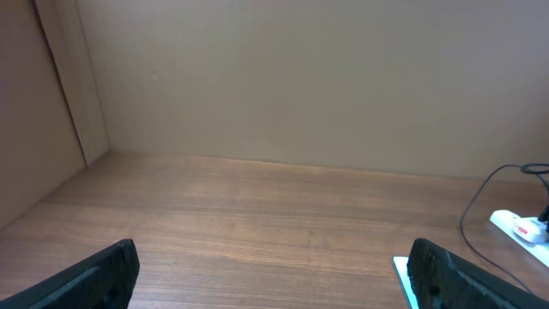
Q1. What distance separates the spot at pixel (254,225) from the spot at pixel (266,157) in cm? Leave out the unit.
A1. 28.8

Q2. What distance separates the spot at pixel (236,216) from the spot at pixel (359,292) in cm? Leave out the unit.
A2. 29.9

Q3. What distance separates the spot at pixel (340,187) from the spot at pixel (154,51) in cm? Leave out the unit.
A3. 61.2

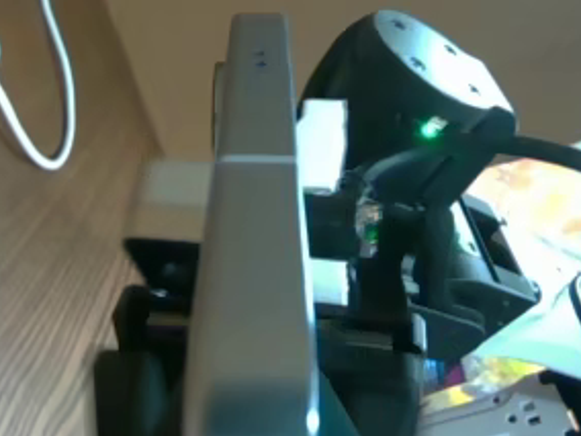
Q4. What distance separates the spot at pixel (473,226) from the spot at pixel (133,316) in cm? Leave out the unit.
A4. 17.3

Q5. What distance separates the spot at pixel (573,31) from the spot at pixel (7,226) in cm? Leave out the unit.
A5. 78.7

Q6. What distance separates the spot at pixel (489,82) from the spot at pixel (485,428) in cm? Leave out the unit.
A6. 30.7

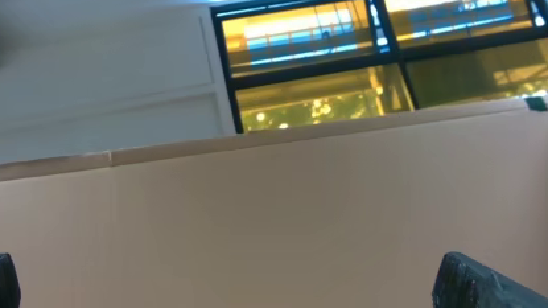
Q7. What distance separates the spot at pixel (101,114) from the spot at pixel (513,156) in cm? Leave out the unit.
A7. 214.6

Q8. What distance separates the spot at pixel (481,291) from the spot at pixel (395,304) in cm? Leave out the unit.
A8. 84.6

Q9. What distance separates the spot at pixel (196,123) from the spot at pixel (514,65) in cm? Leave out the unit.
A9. 205.4

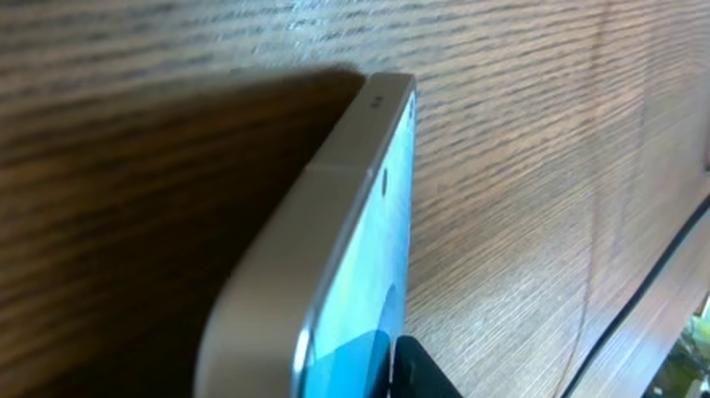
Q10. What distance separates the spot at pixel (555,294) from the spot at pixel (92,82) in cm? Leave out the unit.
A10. 20.0

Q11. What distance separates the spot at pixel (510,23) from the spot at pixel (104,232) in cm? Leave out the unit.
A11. 9.9

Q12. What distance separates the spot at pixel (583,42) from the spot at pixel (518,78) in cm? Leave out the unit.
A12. 3.7

